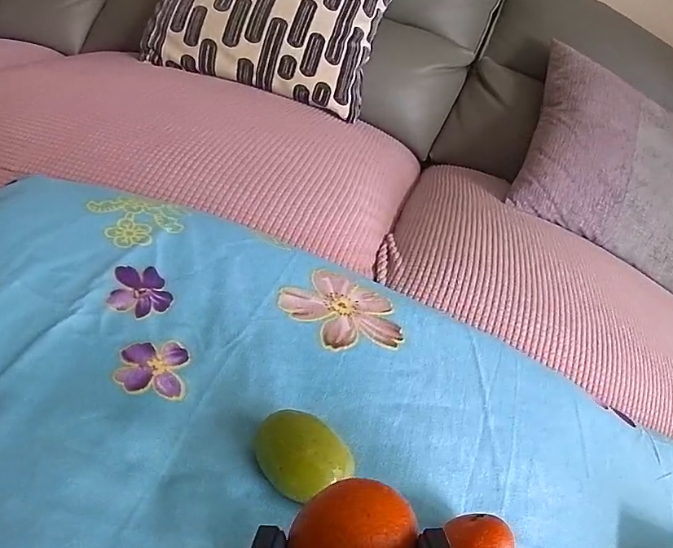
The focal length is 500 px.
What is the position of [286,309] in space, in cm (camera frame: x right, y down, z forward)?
(-3.2, 2.3, 32.2)

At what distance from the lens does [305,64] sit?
73.4 centimetres

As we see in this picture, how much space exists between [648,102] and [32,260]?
0.932 m

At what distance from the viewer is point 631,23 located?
852 millimetres

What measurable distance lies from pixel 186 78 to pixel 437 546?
0.762m

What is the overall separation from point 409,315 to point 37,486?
0.268 metres

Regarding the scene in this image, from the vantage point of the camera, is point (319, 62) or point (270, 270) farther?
point (319, 62)

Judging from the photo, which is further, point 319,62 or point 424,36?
point 424,36

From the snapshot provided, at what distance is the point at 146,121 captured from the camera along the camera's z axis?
533mm

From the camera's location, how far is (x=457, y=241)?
536 mm

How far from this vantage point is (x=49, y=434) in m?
0.193

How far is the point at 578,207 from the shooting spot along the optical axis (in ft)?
2.264

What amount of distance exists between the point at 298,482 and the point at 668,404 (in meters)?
0.427

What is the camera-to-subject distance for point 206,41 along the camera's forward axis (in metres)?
0.719

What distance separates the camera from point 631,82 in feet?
2.753

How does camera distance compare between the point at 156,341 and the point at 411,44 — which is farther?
the point at 411,44

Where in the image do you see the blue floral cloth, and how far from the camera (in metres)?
(10, 455), 0.176 metres

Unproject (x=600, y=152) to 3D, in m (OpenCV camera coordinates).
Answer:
(0.403, -0.215, 0.699)
